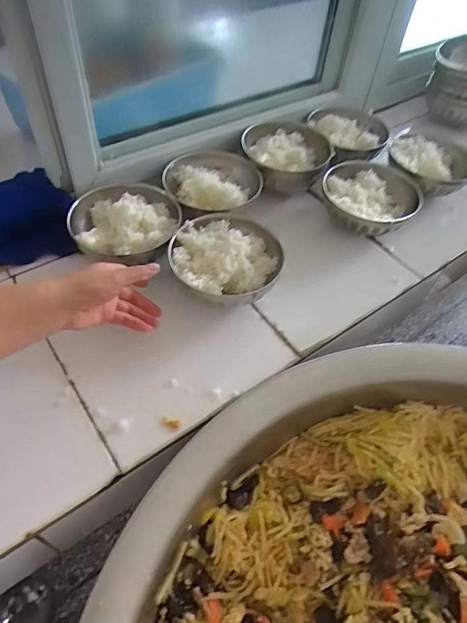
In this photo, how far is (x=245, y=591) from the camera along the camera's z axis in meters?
0.472

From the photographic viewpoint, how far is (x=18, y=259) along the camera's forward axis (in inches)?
23.85

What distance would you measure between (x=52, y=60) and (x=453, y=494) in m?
0.729

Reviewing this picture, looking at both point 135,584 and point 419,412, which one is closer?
point 135,584

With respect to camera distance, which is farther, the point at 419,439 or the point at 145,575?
the point at 419,439

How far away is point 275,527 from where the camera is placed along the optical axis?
0.491 metres

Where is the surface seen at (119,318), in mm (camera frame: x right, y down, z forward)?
(-137, 9, 509)

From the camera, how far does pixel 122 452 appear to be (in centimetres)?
45.3

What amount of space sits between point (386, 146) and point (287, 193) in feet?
0.719

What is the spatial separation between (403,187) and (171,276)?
17.00 inches

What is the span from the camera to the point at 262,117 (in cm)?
76.3

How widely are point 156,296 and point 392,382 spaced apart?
1.081 ft

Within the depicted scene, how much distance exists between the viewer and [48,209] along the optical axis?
58.5 centimetres

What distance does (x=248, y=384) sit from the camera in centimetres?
51.1

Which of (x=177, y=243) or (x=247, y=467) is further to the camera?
(x=177, y=243)

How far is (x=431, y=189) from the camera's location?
0.720 metres

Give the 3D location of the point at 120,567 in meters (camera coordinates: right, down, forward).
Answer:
(-0.098, 0.223, 0.369)

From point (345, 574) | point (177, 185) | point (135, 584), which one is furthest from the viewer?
point (177, 185)

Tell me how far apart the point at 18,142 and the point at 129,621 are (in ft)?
2.983

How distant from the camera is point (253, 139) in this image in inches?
30.30

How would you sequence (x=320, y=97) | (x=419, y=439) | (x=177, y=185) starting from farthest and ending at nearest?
(x=320, y=97), (x=177, y=185), (x=419, y=439)

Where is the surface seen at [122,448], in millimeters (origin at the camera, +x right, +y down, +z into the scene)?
(-119, 147, 456)

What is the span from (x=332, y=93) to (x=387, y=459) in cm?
69.4
